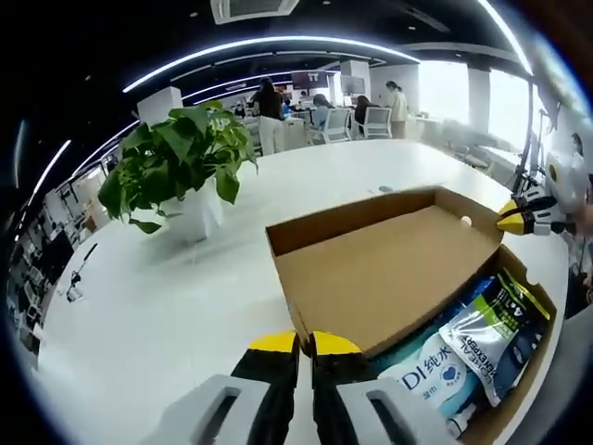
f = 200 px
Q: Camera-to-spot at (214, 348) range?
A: 216 millimetres
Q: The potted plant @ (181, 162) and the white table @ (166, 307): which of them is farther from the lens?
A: the white table
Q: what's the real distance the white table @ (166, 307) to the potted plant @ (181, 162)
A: 245 millimetres
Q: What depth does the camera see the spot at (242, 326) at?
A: 242 millimetres
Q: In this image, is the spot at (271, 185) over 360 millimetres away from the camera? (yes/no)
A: yes
